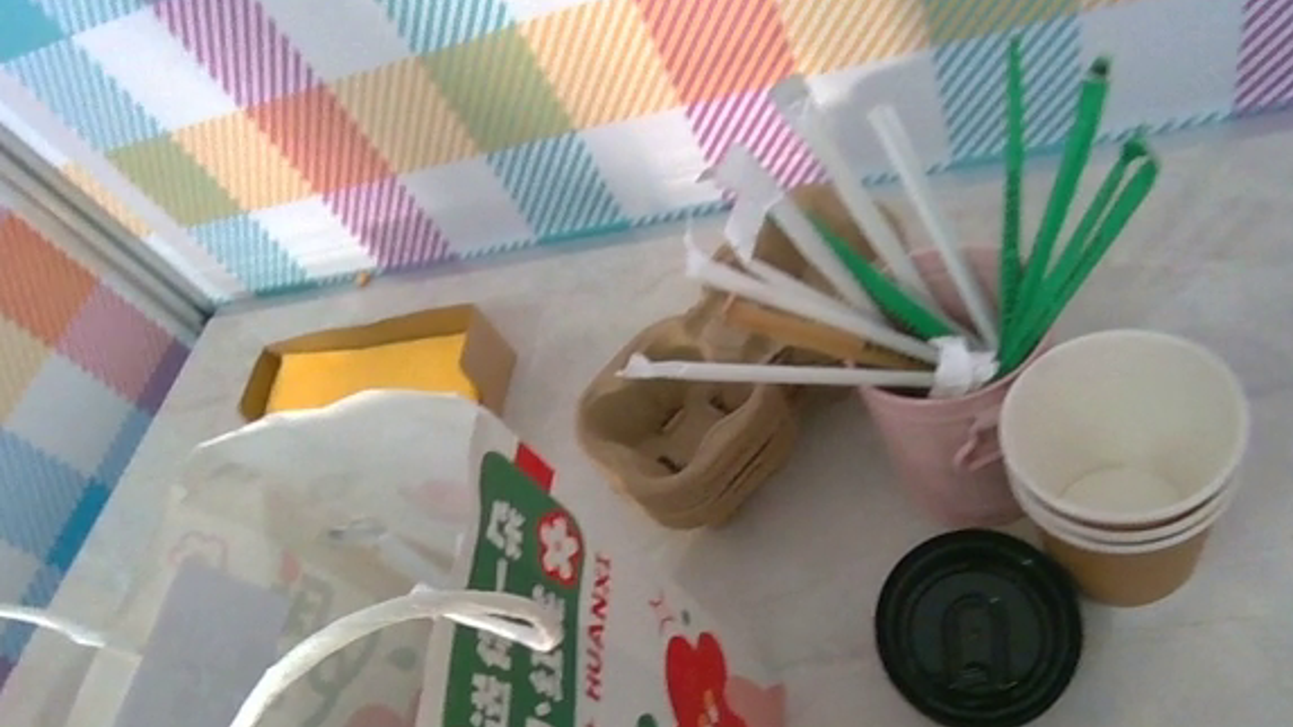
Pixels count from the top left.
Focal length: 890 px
Tap the black lid near (980, 624) on its side nearest the brown pulp cup carrier near (689, 473). Does it scoot left or right as the camera sees it? Answer in JSON.
=> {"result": "right"}
If x runs from the photo's left edge rightward, is the brown pulp cup carrier near (689, 473)'s x minus the black lid near (980, 624)'s x negative? Answer in JSON.
=> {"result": "yes"}
